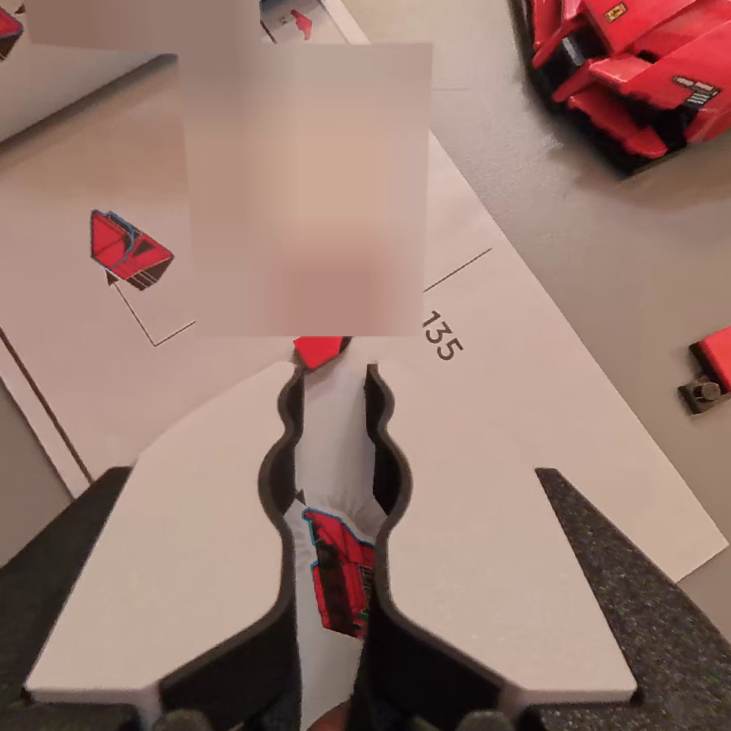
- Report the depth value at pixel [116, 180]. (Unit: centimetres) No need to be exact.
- 15 cm
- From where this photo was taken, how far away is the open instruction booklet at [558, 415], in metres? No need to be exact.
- 0.15 m
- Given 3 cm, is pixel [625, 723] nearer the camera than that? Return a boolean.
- false
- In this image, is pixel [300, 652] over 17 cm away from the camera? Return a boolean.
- false
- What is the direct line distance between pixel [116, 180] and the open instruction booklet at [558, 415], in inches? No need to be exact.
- 5 in
